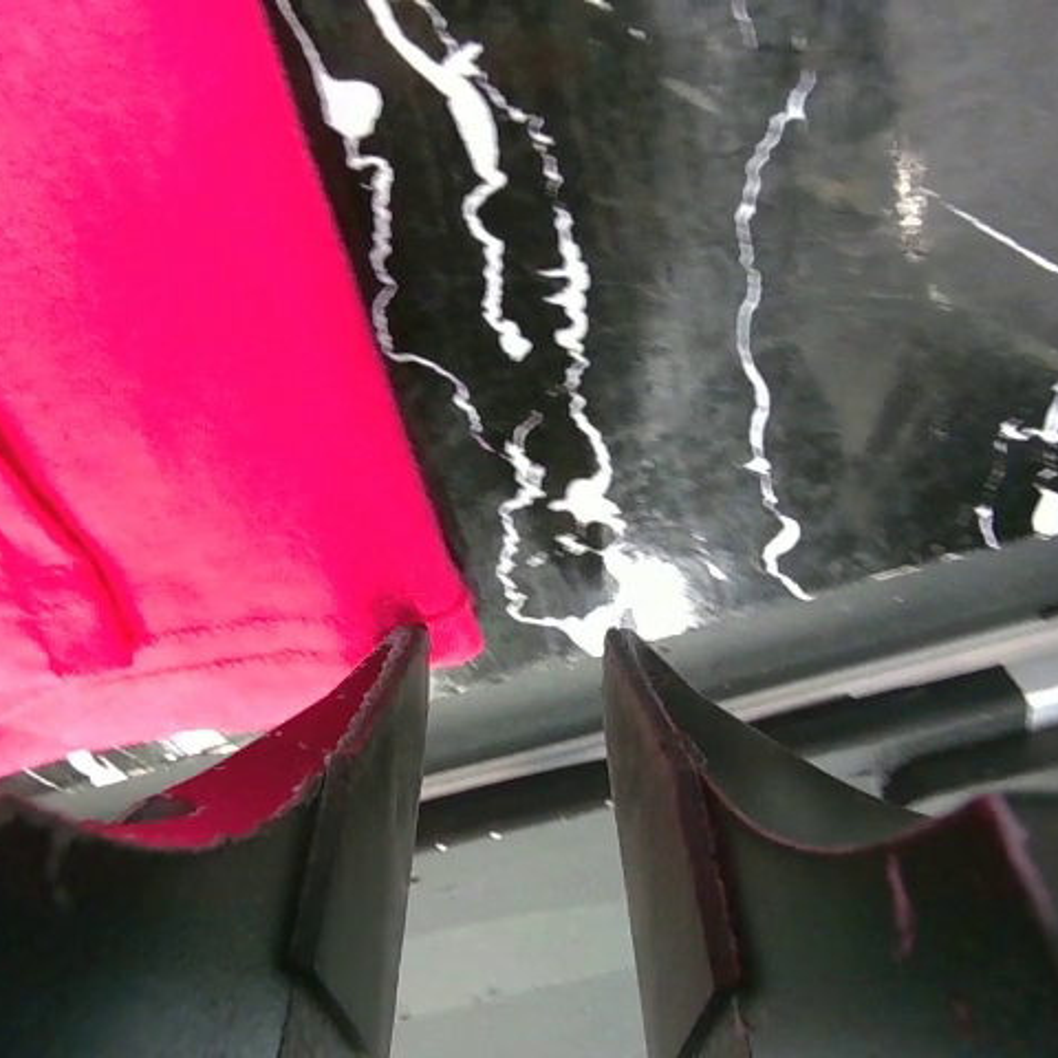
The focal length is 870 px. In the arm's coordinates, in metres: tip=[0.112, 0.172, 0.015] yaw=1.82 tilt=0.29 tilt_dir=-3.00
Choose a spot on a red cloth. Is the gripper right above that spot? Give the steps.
Red cloth: pixel (120, 508)
Going straight down, the gripper lands at: (510, 612)
Offset right in the image ~ -0.060 m
Offset up in the image ~ 0.030 m
Image right, in the arm's axes = (cos(yaw), sin(yaw)) = (cos(1.82), sin(1.82)) = (-0.247, 0.969)
Image up, in the arm's axes = (-sin(yaw), cos(yaw)) = (-0.969, -0.247)
Move = offset right * image right + offset up * image up = -0.060 * (-0.247, 0.969) + 0.030 * (-0.969, -0.247) = (-0.014, -0.066) m
New position = tip + move = (0.112, 0.172) + (-0.014, -0.066) = (0.098, 0.106) m
Distance to move = sqrt((-0.014)**2 + (-0.066)**2) = 0.067 m
Lined up (within 0.02 m)? 0.067 >= 0.02, so no
